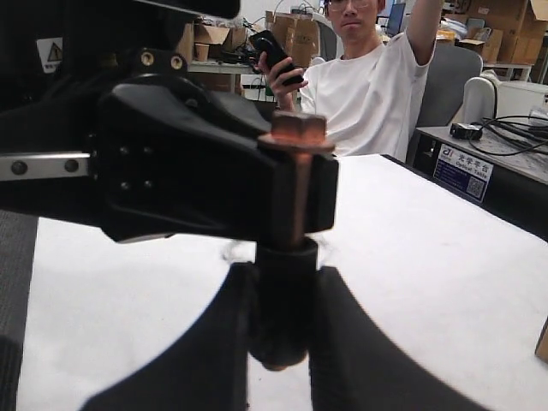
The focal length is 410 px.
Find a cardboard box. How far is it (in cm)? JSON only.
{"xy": [485, 40], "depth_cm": 252.1}
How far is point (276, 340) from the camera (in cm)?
11.6
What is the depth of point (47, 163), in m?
0.13
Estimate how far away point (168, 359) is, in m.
0.08
